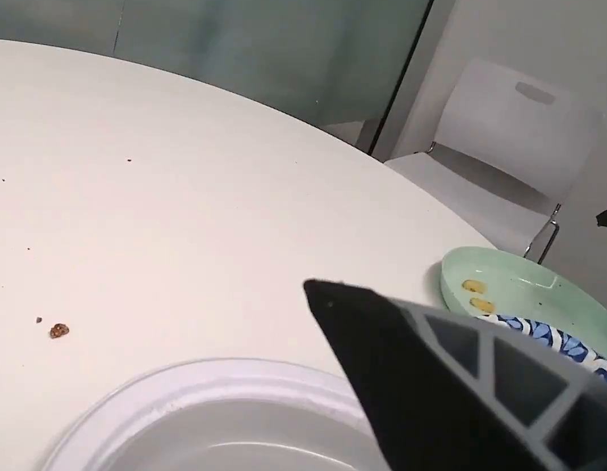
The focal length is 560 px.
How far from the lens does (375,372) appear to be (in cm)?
9.8

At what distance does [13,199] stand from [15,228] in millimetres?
42

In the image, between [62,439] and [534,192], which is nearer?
[62,439]

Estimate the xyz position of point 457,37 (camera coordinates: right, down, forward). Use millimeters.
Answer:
(579, -704, 2071)

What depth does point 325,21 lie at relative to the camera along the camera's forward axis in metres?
1.572

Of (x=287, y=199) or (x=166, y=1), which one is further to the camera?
(x=166, y=1)

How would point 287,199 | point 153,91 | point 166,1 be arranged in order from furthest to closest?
point 166,1
point 153,91
point 287,199

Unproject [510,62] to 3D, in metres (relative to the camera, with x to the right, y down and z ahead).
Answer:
(0.733, -0.586, 2.015)

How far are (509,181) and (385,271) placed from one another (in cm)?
173.4

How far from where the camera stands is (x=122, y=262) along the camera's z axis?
0.396 m

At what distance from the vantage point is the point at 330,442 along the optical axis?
0.303m

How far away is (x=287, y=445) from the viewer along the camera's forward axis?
0.974ft

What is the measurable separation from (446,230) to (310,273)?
9.70 inches

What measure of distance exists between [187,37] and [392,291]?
88.3 centimetres

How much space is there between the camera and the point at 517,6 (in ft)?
6.358

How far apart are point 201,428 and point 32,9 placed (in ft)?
2.805

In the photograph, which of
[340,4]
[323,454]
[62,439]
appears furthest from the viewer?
[340,4]

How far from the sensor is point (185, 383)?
0.299m

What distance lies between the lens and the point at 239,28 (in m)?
1.300

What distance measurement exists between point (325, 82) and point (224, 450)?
5.243 ft

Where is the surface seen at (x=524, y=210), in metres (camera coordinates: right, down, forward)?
(0.751, -0.080, 2.044)

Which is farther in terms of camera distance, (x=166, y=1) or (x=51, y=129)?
(x=166, y=1)

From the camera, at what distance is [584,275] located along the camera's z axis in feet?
6.987
